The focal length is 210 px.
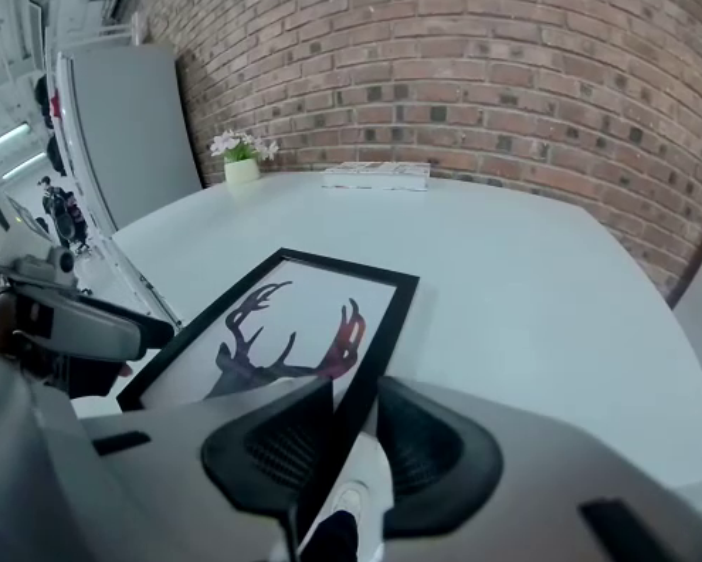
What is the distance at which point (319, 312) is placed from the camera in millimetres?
156

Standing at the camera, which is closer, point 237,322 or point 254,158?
point 237,322

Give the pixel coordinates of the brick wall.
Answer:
(461, 58)

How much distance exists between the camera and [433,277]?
0.204m

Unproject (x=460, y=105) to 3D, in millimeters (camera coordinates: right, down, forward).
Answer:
(271, -437, 402)

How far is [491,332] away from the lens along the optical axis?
14.8 centimetres

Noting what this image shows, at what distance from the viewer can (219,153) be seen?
0.593m

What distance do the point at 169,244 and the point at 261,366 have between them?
0.351m

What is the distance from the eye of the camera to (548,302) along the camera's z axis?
0.534ft

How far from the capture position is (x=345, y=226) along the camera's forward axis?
0.309 meters

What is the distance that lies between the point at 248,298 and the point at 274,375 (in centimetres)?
7.2

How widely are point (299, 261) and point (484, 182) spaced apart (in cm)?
55.6

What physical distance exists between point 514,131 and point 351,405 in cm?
64.7

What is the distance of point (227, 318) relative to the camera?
0.158m

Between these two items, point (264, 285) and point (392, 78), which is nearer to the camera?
point (264, 285)

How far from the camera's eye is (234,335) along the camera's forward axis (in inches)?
5.84

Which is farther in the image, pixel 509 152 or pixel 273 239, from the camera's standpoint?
pixel 509 152

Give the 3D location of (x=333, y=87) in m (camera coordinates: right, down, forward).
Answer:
(-0.055, -0.579, 0.502)
